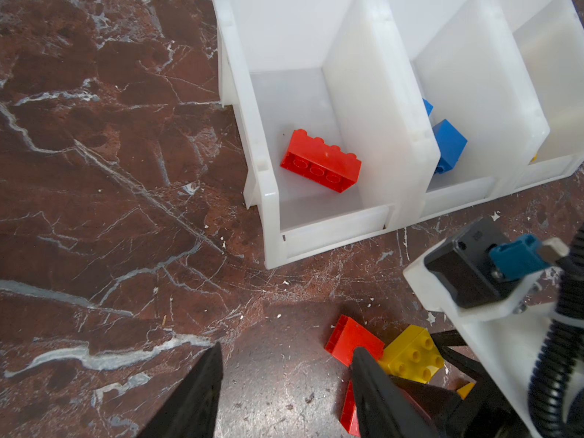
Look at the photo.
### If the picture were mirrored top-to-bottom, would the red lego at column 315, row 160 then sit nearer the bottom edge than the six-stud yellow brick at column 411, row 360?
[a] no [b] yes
[b] yes

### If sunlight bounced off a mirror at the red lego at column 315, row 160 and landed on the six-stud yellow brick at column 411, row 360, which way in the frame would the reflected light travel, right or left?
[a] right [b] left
[a] right

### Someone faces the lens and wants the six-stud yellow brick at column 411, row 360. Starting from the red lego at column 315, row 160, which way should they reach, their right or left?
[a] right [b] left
[b] left

